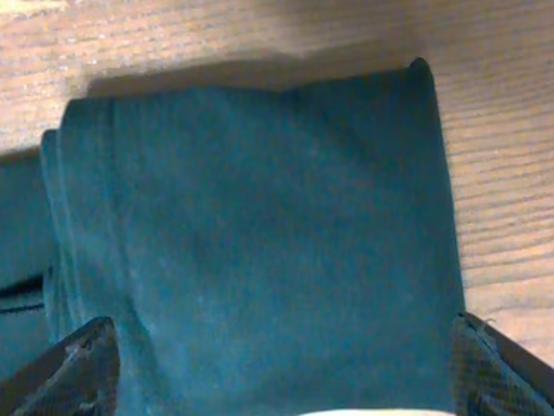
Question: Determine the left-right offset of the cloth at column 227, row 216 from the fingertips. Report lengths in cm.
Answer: left: 2.2 cm

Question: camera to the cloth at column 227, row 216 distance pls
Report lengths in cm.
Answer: about 19.4 cm

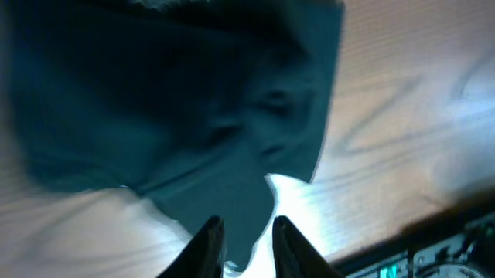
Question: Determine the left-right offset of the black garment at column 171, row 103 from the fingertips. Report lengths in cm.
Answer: left: 6.3 cm

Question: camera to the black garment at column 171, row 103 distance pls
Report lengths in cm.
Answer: about 20.1 cm

